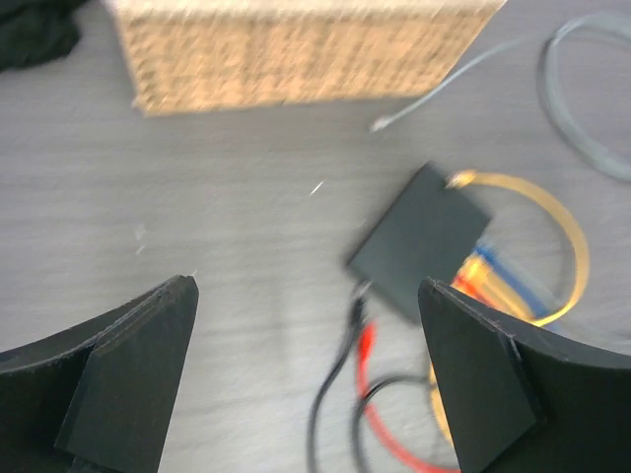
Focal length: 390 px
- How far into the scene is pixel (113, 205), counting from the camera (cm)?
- 37.2 centimeters
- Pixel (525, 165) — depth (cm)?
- 49.2 centimeters
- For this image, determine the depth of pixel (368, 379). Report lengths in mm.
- 386 millimeters
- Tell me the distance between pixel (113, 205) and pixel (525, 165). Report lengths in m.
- 0.483 meters
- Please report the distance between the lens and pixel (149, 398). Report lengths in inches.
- 4.2 inches
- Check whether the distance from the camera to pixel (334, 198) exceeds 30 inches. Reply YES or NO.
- NO
